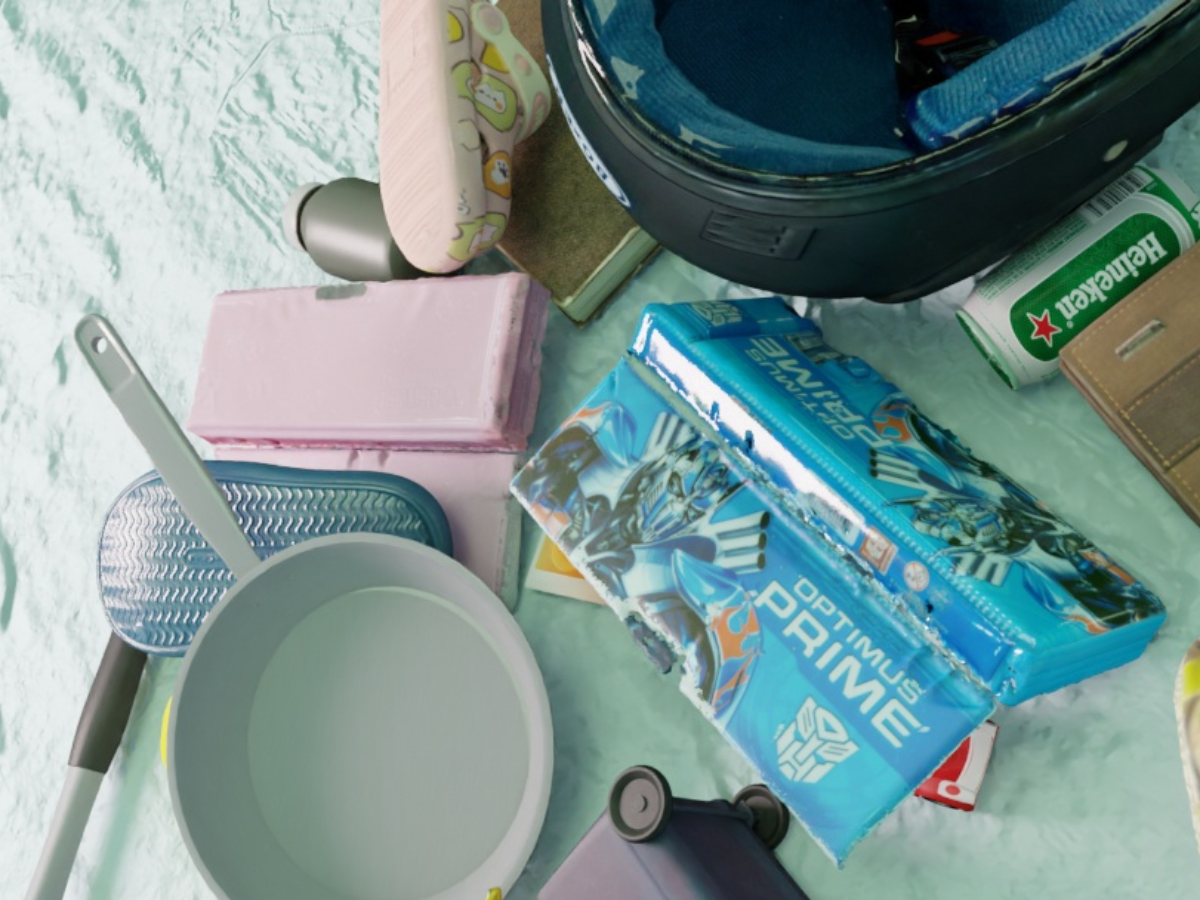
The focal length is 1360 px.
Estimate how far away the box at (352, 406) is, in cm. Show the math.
Edge pixels: (186, 429), (534, 429)
Actual size ~ 18.9 cm
Apparent size = 534 - 186 = 348 px
Depth = focal length * actual size / apparent size = 1360 * 18.9 / 348 = 73.9 cm
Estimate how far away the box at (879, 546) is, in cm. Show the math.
Edge pixels: (652, 306), (1008, 704)
Actual size ~ 21.9 cm
Apparent size = sqrt((1008 - 652)**2 + (704 - 306)**2) = 534 px
Depth = focal length * actual size / apparent size = 1360 * 21.9 / 534 = 55.8 cm
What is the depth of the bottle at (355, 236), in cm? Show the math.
Edge pixels: (291, 197), (426, 273)
Actual size ~ 9.0 cm
Apparent size = sqrt((426 - 291)**2 + (273 - 197)**2) = 155 px
Depth = focal length * actual size / apparent size = 1360 * 9.0 / 155 = 79.0 cm
